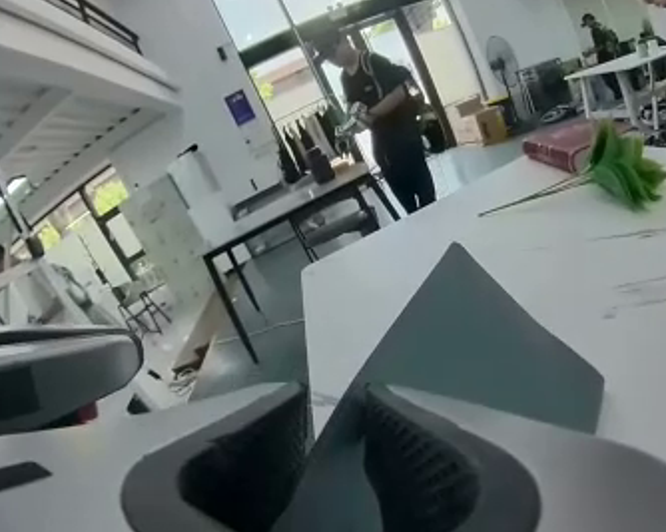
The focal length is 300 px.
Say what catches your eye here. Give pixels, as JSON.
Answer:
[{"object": "grey cover", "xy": [459, 329]}]

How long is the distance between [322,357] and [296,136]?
4.055 m

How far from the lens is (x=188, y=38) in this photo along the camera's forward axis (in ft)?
10.789

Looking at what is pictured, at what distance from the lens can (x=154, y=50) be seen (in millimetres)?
3273

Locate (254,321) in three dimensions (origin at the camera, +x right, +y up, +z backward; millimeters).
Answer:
(-660, -476, -2502)

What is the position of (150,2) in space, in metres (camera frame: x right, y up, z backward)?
(-2.665, 3.693, -2.995)

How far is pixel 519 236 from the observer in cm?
39.1

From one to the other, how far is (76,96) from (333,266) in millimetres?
3177

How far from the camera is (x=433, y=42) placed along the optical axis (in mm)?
3842

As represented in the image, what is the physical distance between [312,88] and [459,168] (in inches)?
92.01

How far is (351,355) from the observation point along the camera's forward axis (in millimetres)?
354

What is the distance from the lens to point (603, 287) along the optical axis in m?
0.242

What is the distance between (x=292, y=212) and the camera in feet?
5.071

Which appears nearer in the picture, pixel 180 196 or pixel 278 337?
pixel 278 337

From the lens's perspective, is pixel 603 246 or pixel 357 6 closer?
pixel 603 246

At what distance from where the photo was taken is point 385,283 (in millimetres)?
464

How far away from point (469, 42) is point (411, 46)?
37.70 inches

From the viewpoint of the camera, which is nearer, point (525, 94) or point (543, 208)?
point (543, 208)
